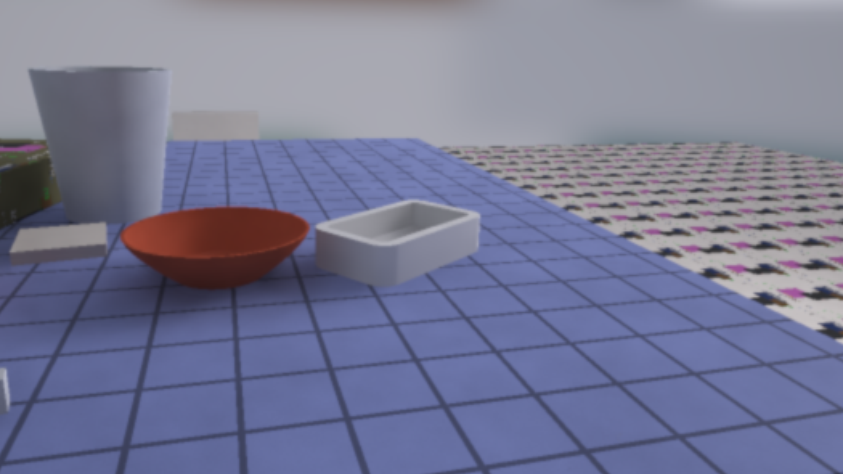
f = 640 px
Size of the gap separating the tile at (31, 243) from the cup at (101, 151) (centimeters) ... 2.2 cm
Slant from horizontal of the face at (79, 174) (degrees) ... 82°
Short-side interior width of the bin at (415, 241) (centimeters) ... 4.4 cm
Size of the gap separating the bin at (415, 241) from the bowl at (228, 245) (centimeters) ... 0.5 cm
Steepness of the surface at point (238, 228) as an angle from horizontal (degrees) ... 45°
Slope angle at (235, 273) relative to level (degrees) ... 43°
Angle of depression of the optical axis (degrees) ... 17°
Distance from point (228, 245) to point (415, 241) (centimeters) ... 11.1 cm
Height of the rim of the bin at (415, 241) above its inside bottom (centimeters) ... 1.6 cm
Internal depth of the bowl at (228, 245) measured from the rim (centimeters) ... 2.1 cm
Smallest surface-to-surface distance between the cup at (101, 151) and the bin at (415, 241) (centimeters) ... 14.7 cm
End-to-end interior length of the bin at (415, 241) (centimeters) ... 8.2 cm
